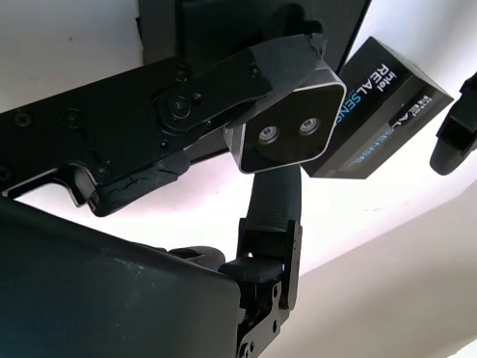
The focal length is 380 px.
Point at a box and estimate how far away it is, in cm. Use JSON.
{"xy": [211, 4], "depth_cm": 11.8}
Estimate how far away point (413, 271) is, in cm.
96.9
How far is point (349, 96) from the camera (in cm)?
24.1
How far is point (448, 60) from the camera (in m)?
0.306
